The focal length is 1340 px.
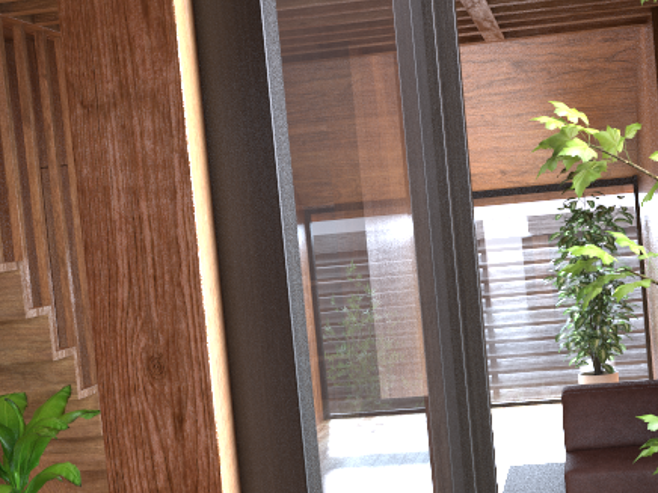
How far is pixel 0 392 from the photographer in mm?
5266

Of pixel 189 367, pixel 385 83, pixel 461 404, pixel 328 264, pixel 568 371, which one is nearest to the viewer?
pixel 189 367

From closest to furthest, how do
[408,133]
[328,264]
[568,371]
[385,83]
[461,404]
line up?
[328,264], [385,83], [408,133], [461,404], [568,371]

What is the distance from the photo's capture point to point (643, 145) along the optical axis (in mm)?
8014

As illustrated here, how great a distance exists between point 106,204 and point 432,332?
1.71 metres

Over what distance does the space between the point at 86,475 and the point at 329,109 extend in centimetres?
433

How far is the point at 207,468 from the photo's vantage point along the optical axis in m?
1.12

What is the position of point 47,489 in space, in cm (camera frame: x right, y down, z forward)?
(-119, 103, 570)

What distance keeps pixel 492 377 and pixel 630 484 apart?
3966 millimetres

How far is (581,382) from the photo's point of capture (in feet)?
29.1

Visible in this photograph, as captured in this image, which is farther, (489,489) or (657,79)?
(657,79)

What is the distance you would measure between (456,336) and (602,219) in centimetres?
618

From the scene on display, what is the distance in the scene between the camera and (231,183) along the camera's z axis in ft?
3.81

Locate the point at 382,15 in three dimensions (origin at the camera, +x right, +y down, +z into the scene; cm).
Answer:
(10, -42, 244)

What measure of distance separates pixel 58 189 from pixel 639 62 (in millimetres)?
3863

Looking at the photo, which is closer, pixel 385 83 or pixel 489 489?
pixel 385 83

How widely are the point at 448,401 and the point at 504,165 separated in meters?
6.34

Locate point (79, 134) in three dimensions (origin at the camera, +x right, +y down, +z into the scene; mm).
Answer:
(-207, -93, 1128)

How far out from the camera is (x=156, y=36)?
111 cm

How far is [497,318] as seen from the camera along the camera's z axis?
950 centimetres

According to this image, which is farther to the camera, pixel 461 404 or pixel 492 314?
pixel 492 314

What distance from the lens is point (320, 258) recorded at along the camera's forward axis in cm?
168

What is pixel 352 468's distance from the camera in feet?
5.78
